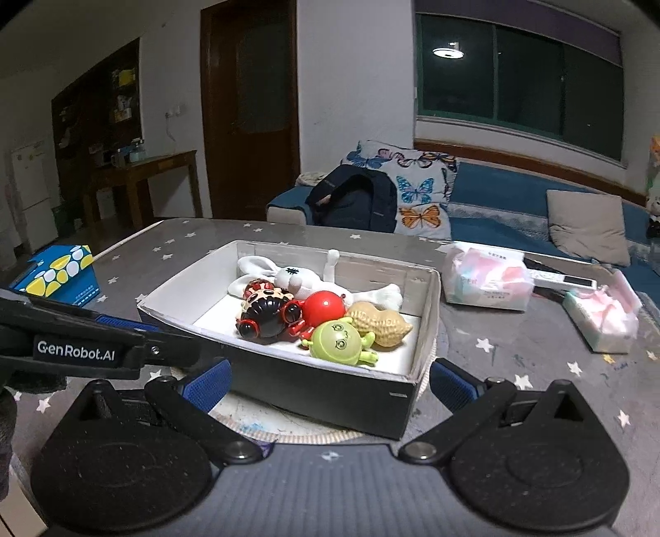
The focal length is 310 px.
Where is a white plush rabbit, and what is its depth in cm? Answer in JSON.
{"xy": [289, 277], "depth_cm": 37.4}
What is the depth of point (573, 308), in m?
0.347
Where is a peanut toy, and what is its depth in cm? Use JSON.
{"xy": [380, 326], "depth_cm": 30.9}
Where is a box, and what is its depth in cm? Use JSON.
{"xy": [429, 314], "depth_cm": 28.5}
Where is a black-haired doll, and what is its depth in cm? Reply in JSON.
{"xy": [264, 314], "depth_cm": 31.2}
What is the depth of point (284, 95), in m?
2.080
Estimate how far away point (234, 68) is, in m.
2.090
